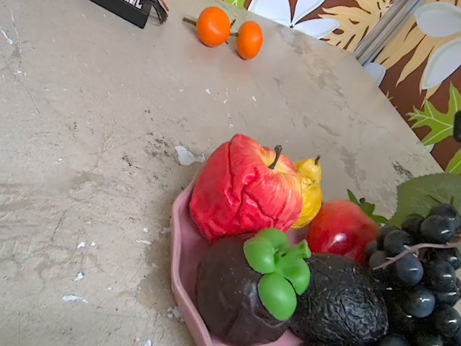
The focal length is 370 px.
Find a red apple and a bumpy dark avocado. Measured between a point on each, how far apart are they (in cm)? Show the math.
Red apple: at (247, 190), depth ≈ 22.9 cm
Bumpy dark avocado: at (339, 319), depth ≈ 22.6 cm
Difference in the image plane ≈ 9.2 cm
Depth difference = 22.9 − 22.6 = 0.3 cm
Straight-line distance = √(difference in the image plane² + depth difference²) = √(9.2² + 0.3²) = 9.2 cm
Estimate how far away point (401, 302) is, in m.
0.237
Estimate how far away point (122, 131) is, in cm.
30.3
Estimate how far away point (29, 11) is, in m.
0.332
